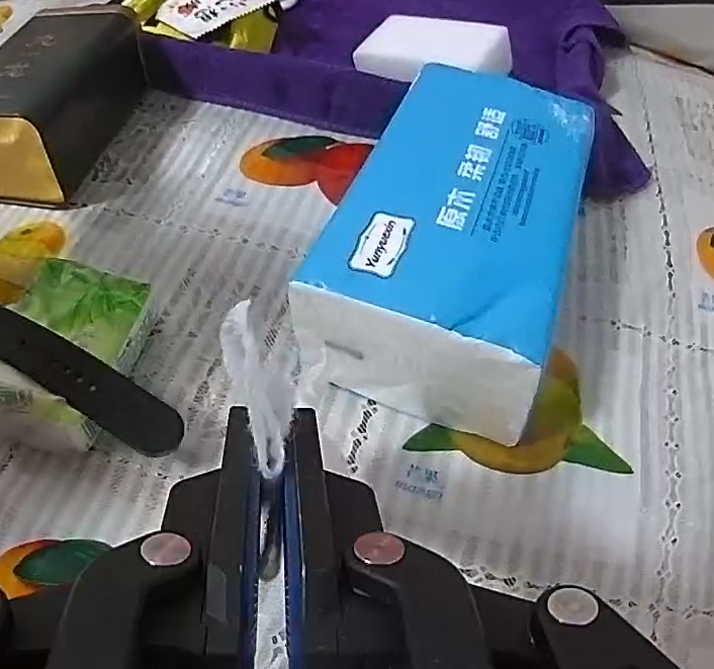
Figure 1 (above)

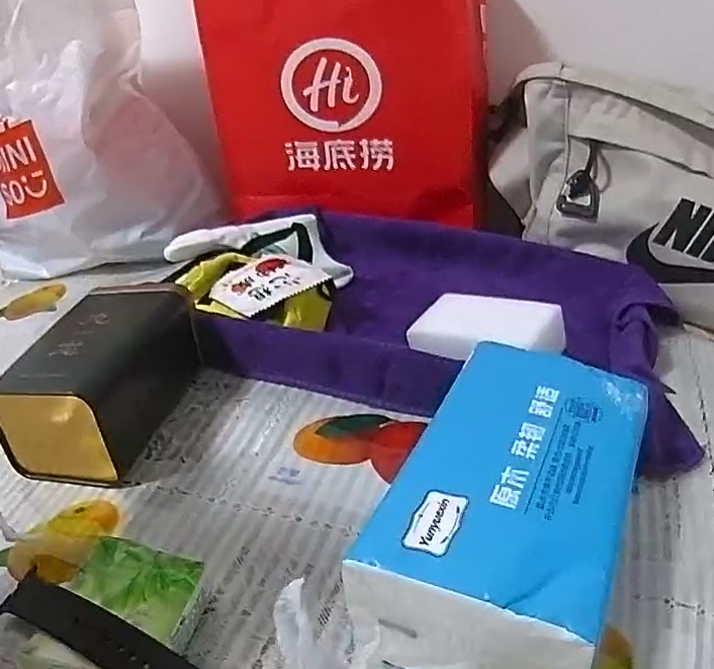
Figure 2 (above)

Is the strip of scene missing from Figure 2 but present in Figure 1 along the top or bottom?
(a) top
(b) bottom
b

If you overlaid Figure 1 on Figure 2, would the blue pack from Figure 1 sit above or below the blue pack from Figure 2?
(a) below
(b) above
b

